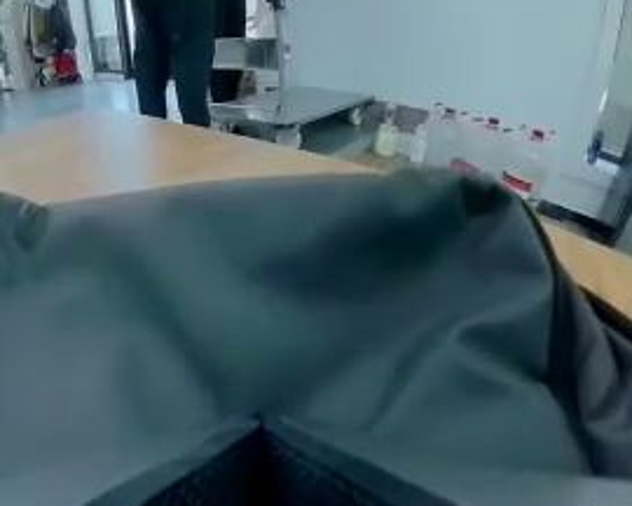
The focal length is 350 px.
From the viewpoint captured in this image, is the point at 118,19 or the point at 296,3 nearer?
the point at 296,3

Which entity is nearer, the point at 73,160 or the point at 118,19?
the point at 73,160

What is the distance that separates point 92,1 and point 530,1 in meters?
5.200

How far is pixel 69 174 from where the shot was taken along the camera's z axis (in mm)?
342

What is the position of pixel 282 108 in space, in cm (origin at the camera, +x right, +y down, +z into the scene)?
(-14.9, -68.5, 159.3)

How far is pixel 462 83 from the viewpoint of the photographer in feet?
6.627

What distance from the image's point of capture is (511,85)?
6.152 ft

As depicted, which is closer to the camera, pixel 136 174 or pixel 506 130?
pixel 136 174

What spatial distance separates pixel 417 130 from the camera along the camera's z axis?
2054mm

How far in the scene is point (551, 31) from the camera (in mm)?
1617

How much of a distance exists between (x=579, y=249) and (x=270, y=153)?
1.062 feet

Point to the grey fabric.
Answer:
(216, 293)

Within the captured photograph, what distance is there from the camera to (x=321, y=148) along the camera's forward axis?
1873 millimetres

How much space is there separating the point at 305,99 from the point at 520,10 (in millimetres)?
1356

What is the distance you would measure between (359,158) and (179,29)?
1196 millimetres

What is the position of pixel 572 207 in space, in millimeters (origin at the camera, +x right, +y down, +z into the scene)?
(1580, -264, 1974)

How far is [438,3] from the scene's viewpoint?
1.849 meters

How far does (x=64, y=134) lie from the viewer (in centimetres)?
45.0
